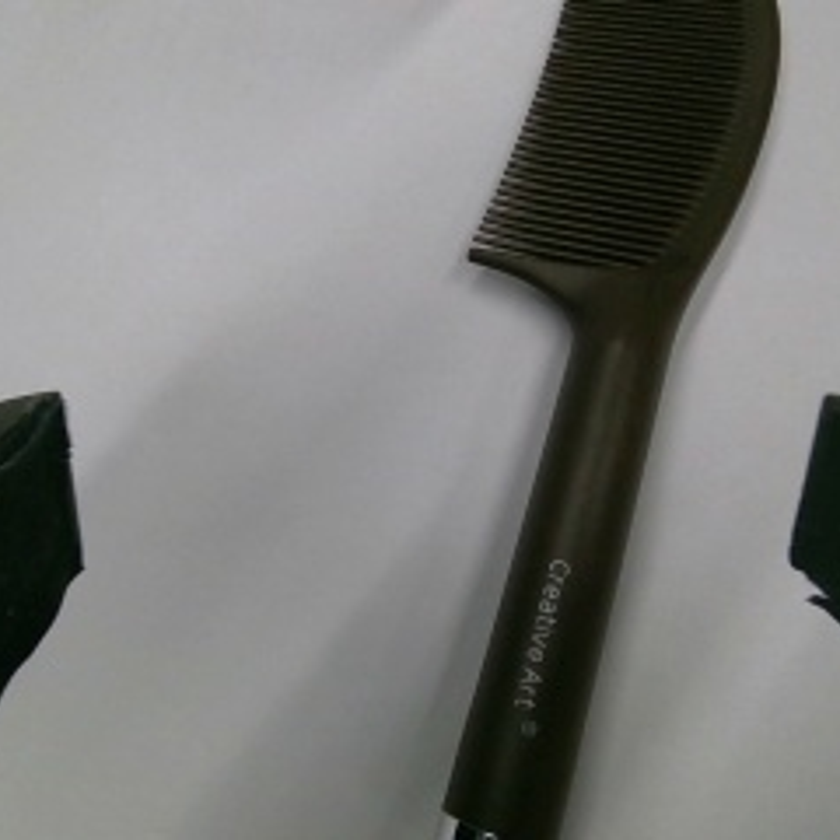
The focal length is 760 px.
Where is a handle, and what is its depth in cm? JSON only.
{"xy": [526, 712], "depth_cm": 12.2}
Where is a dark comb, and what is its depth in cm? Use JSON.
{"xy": [607, 222], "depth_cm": 16.0}
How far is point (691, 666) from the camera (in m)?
0.138
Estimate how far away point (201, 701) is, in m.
0.143
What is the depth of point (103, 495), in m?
0.158
